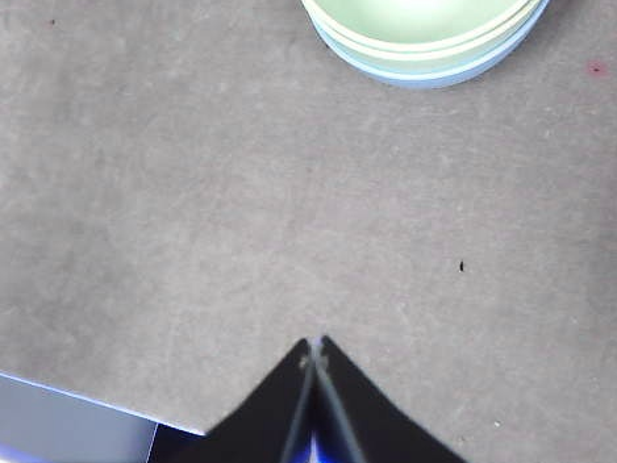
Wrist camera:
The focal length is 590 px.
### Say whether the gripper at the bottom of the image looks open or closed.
The gripper looks closed, with its fingertips together.

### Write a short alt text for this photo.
A dark gripper points across a mostly bare, speckled surface towards stacked pastel bowls at the top edge.

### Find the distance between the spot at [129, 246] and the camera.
39.5 centimeters

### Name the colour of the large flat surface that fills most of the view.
The surface is grey.

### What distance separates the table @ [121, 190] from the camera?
40.3 centimeters

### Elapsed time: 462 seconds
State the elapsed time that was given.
The elapsed time is 462 seconds.

